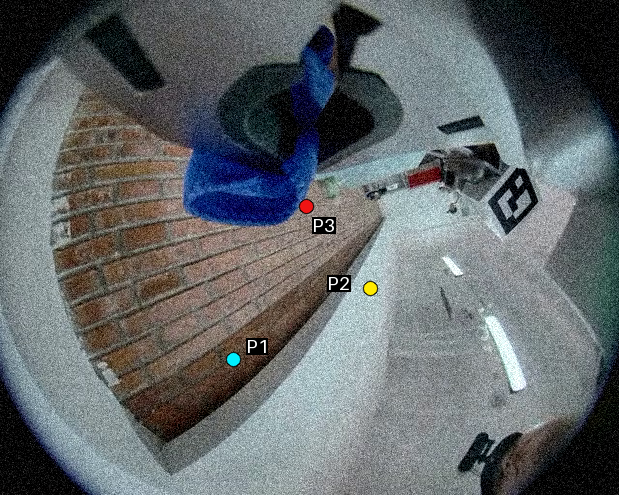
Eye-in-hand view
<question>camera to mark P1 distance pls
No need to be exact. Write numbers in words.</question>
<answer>three hundred forty-seven millimetres</answer>
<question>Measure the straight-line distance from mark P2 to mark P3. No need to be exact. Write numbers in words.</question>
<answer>eight hundred twelve millimetres</answer>
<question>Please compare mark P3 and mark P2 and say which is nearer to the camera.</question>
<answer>mark P3</answer>
